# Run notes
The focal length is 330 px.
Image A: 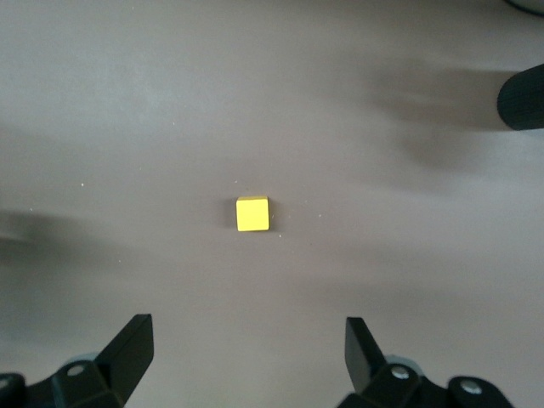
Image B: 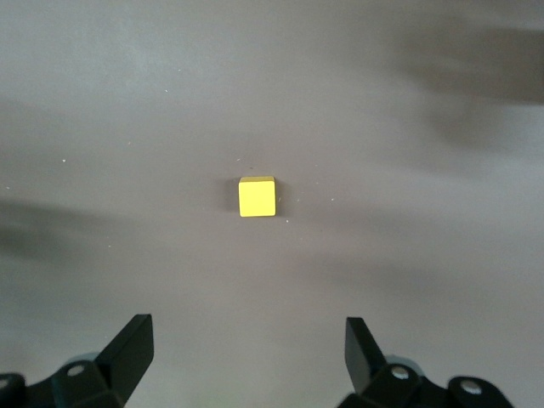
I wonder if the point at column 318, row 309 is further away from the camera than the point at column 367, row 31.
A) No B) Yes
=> B) Yes
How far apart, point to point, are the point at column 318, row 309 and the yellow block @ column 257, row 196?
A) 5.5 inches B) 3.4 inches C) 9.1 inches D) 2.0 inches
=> C) 9.1 inches
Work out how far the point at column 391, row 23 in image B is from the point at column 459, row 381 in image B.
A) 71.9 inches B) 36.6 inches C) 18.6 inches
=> C) 18.6 inches
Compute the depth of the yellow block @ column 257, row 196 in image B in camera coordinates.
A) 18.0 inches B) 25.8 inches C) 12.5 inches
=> A) 18.0 inches
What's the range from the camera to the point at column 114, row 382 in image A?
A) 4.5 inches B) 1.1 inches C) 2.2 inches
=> A) 4.5 inches
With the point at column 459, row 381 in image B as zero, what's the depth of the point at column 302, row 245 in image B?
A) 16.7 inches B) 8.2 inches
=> A) 16.7 inches
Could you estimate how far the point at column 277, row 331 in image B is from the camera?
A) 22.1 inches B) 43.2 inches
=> A) 22.1 inches
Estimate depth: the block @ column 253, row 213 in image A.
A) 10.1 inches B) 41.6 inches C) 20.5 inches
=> C) 20.5 inches
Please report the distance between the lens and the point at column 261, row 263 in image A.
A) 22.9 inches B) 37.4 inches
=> A) 22.9 inches
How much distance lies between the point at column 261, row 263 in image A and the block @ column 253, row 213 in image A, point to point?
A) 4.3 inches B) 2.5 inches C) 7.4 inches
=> A) 4.3 inches
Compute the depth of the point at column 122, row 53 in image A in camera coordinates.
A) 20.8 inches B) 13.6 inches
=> A) 20.8 inches
